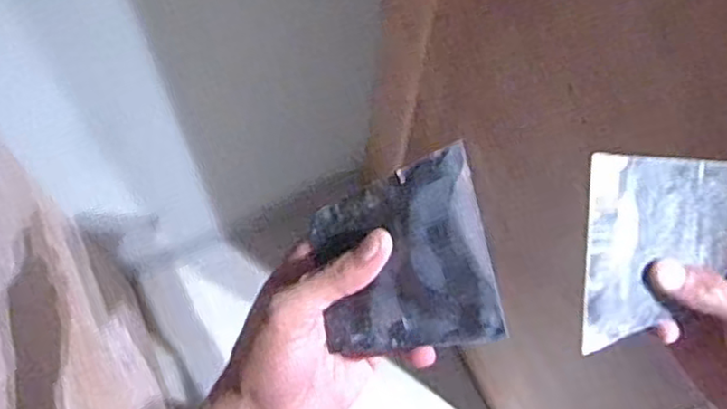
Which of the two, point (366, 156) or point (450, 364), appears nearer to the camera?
point (366, 156)

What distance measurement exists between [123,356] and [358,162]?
579 millimetres

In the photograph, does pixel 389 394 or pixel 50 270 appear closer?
pixel 50 270

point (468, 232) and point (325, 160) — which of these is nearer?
point (468, 232)

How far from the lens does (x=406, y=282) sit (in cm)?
35.1

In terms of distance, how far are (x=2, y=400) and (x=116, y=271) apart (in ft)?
2.950

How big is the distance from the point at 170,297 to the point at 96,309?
46.8 centimetres

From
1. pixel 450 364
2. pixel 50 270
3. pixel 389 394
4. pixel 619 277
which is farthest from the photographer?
pixel 389 394

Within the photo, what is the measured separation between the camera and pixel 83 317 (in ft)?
3.364

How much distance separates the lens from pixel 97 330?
108.7 centimetres

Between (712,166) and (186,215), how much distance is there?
1.289 meters

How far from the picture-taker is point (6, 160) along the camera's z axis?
912 mm

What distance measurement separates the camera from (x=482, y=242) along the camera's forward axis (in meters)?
0.332

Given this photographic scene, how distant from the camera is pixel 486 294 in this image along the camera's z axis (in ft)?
1.069

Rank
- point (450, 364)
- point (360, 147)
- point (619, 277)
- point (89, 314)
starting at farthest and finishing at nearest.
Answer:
point (450, 364)
point (360, 147)
point (89, 314)
point (619, 277)

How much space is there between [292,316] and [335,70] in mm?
938

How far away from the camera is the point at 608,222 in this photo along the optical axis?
0.367 m

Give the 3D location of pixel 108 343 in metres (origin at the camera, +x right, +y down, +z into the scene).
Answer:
(-0.431, 0.234, 1.126)

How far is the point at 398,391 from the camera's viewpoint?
5.869 feet

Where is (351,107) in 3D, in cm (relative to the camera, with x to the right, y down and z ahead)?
(-2.4, -18.9, 130.0)

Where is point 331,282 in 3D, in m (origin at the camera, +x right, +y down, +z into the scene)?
(-0.017, 0.040, 0.348)

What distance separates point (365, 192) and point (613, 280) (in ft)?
0.479

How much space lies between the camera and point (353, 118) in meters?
1.312
